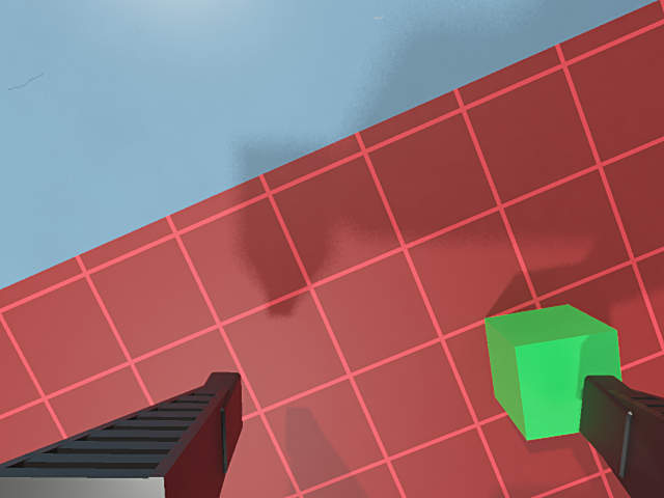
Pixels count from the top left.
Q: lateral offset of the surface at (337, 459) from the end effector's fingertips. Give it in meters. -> 0.019 left
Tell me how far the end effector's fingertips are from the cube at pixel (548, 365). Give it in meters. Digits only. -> 0.041
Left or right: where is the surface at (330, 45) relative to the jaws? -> left
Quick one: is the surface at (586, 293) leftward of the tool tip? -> No.
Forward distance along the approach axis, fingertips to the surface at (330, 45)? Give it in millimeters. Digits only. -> 41
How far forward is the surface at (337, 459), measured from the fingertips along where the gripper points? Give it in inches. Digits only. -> 1.4
